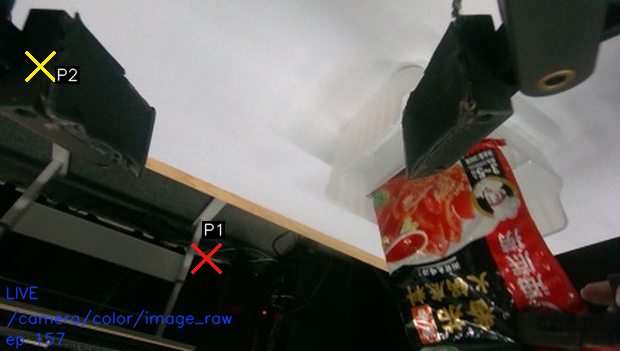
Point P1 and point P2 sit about 221.6cm from each other.
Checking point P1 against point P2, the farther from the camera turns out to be point P1.
